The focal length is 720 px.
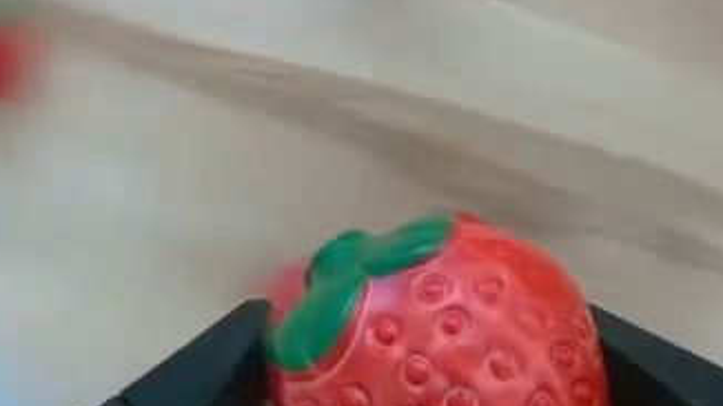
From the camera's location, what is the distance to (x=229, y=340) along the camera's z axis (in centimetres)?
8.9

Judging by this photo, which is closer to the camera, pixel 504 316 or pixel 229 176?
pixel 504 316

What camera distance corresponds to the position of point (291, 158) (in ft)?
0.683

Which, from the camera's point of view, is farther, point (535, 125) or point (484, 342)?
point (535, 125)

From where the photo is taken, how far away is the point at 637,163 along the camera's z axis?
8.05 inches

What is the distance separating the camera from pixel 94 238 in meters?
0.209

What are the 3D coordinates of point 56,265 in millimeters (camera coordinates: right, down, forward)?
(-88, 18, 209)

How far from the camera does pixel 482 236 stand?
8.6 centimetres

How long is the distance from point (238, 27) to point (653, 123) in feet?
0.401

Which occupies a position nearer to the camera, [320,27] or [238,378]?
[238,378]

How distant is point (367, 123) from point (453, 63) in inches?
1.19

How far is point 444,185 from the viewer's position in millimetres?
206

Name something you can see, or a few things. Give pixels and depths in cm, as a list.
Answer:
- red strawberry [444, 400]: 7.7 cm
- table [109, 191]: 20.9 cm

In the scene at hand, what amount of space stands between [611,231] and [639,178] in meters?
0.017

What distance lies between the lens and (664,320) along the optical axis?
202 mm

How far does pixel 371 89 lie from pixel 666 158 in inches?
3.39

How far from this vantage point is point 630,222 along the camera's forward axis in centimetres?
20.4

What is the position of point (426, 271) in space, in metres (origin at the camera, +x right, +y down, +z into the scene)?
(0.007, 0.008, 0.081)
